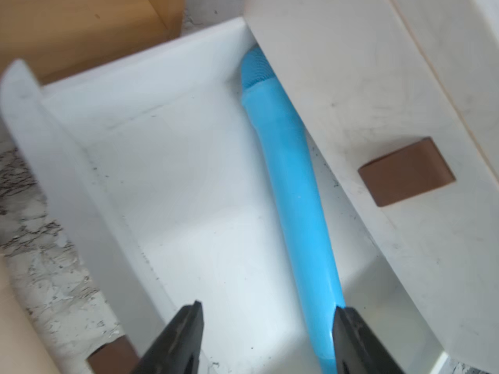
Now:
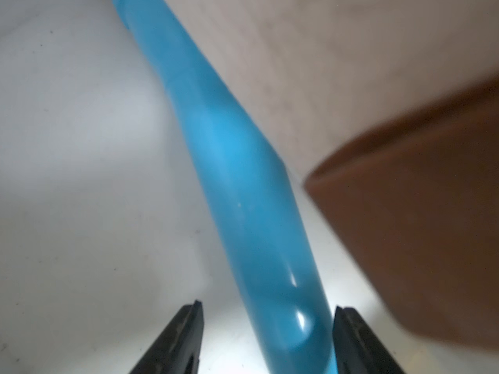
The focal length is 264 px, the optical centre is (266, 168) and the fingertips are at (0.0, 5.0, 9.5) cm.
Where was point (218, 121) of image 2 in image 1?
[289, 156]
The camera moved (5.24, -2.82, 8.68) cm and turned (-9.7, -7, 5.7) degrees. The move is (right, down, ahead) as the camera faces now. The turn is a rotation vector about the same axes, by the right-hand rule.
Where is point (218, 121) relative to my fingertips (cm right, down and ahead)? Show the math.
Same point in image 1: (289, 156)
Lens distortion: small
Corrected for the turn = (289, 156) rotated by (9.7, 7, -5.7) degrees = (319, 106)
Parallax in x = 319 - 218 = 101 px
Pixels from centre = 319 - 266 = 53 px
Depth = (focal length · move right - pixels from centre · move ahead) / parallax = (264 · 5.24 - 53 · 8.68) / 101 = (1383.36 - 460.04) / 101 = 923.32 / 101 = 9.1 cm
Right of the camera = (x - centre x) · depth / focal length = (218 - 266) · 9.1 / 264 = -1.7 cm
Down from the camera = (y - centre y) · depth / focal length = (121 - 168) · 9.1 / 264 = -1.6 cm
From the fingertips = (right, down, depth) - fingertips = (-1.7, -1.6, 9.1) - (0.0, 5.0, 9.5) = (-1.7, -6.6, -0.4) cm
Would the fingertips close on that exact spot? no
